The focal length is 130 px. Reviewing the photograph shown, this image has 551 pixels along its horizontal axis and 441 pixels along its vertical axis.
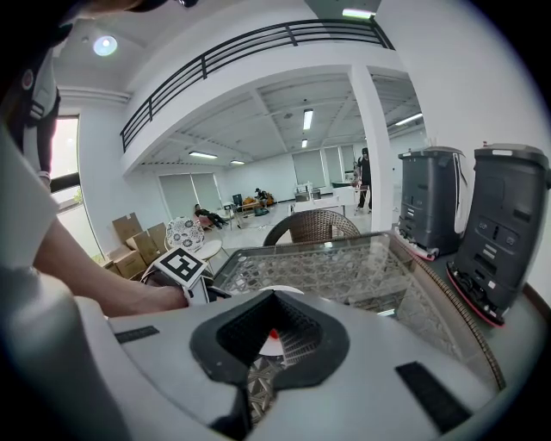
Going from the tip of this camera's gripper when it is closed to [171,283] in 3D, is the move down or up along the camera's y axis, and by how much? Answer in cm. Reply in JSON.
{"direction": "down", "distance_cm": 2.8}

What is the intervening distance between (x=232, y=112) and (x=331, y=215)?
277.7cm

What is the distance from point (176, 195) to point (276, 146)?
3.99 meters

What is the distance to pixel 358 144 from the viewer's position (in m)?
4.24

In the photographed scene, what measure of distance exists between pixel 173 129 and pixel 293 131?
3265 mm

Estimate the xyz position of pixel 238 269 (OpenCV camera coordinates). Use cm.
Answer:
(-12.9, 15.0, 42.3)

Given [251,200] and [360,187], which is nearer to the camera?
[360,187]

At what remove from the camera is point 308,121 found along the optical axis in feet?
8.28

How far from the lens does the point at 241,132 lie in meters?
2.93

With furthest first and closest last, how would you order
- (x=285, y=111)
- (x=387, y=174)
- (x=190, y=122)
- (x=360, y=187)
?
(x=360, y=187) → (x=285, y=111) → (x=190, y=122) → (x=387, y=174)

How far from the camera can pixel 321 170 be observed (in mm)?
4666

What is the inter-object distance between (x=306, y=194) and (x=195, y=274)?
358.1 centimetres

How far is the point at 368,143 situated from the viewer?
1.30 m

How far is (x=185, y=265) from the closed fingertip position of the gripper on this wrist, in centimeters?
14.5

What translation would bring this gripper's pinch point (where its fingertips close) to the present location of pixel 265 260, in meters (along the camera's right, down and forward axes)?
(-0.031, 0.069, 0.334)

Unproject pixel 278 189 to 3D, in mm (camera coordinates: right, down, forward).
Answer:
(72, -1425, 4977)

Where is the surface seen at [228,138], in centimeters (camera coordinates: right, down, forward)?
(-133.0, -241.4, 308.5)

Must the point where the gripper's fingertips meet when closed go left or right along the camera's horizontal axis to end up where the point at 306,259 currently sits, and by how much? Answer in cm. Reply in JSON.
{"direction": "right", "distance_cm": 10.1}

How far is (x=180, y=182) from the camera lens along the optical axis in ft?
12.88

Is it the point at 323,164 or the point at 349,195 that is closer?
the point at 349,195

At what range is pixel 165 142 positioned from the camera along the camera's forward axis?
209.5cm

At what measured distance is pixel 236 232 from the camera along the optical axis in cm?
366.2

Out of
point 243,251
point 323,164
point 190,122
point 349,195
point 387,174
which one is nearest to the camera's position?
point 243,251

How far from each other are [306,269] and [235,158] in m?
5.24

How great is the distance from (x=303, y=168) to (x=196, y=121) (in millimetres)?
3852

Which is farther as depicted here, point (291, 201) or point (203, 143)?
point (291, 201)

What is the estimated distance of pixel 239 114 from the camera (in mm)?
2126
